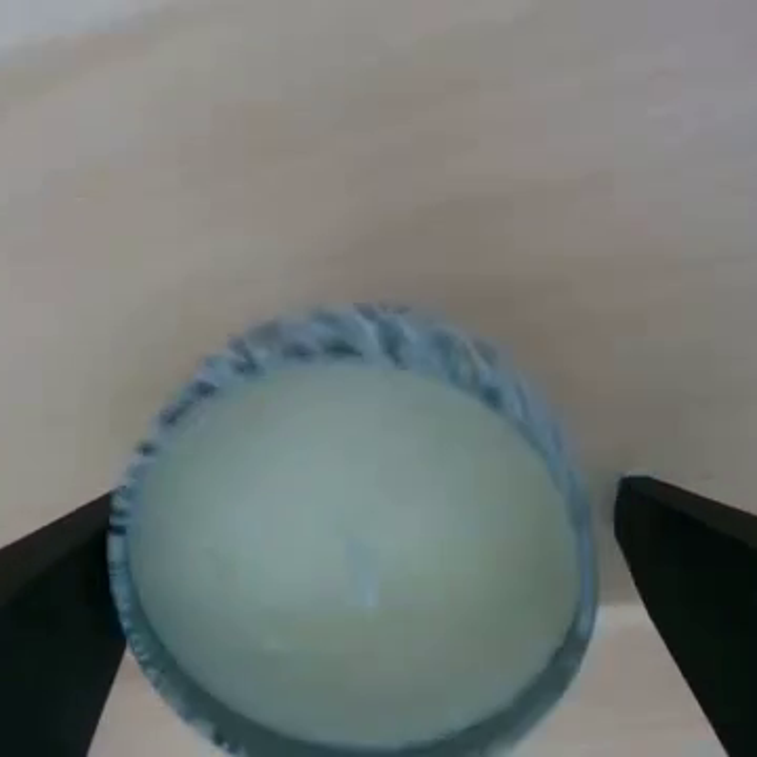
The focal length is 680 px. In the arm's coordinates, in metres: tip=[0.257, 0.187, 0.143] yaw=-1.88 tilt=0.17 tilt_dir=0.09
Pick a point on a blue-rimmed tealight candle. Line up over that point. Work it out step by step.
Blue-rimmed tealight candle: at (352, 545)
Spot straight below the gripper: (379, 504)
Error right in the picture ≈ -0.004 m
Error up in the picture ≈ 0.004 m
Picture right, in the arm's axes = (cos(yaw), sin(yaw)) = (cos(-1.88), sin(-1.88)) = (-0.304, -0.953)
Picture up, in the arm's axes = (-sin(yaw), cos(yaw)) = (0.953, -0.304)
Move = error right × picture right + error up × picture up = -0.004 × (-0.304, -0.953) + 0.004 × (0.953, -0.304) = (0.005, 0.003) m
Goal = tip + move = (0.257, 0.187) + (0.005, 0.003) = (0.262, 0.190) m
Length of the move = √(0.005² + 0.003²) = 0.006 m
Lined up before moving (within 0.02 m)? 0.006 < 0.02, so yes
